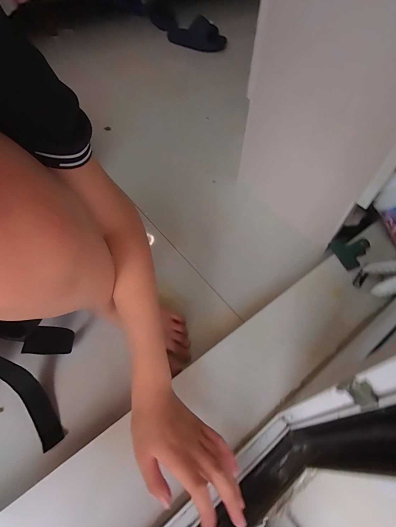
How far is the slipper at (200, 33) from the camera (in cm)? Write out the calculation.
Edges: (168, 30), (225, 47)
True size across the line of sight ~ 26.5 cm
Size in pixels = sqrt((225 - 168)**2 + (47 - 30)**2) = 59 px
Focal length ~ 280 px
Distance from the camera = focal length * true size / size in pixels = 280 * 26.5 / 59 = 125.8 cm
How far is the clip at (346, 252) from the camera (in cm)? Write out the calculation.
Edges: (327, 247), (369, 247)
True size across the line of sight ~ 7.8 cm
Size in pixels = 369 - 327 = 42 px
Distance from the camera = focal length * true size / size in pixels = 280 * 7.8 / 42 = 52.0 cm
